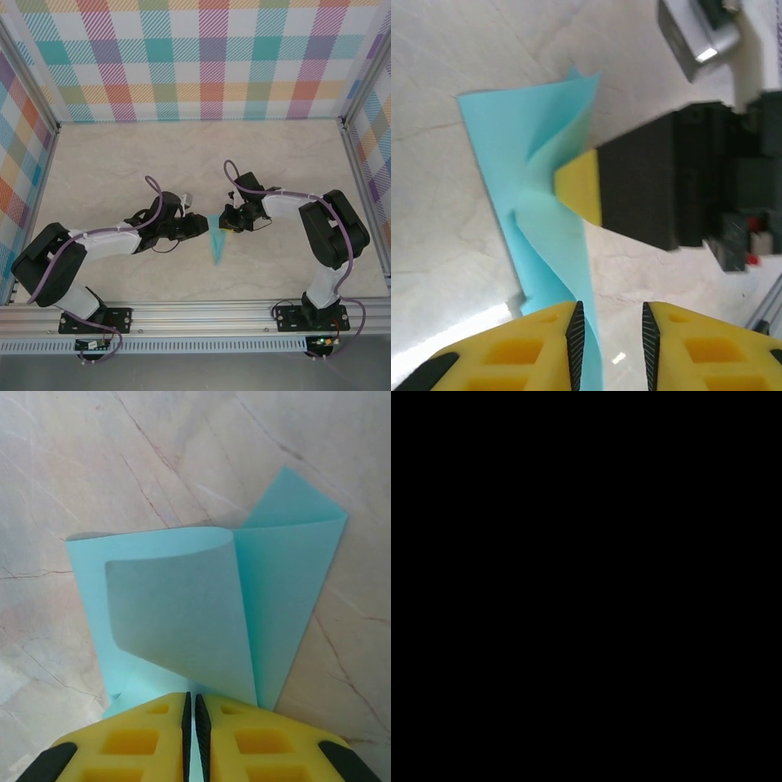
(1) What direction, left or right, puts the gripper in line with the paper @ (541, 203)? Answer in a sentence.
Solution: Relative to my fingers, the paper @ (541, 203) is on my left.
(2) the depth at the paper @ (541, 203)? Answer in centimetres. Answer in a sentence.
Solution: Looking through the camera, the paper @ (541, 203) is about 16.4 centimetres away.
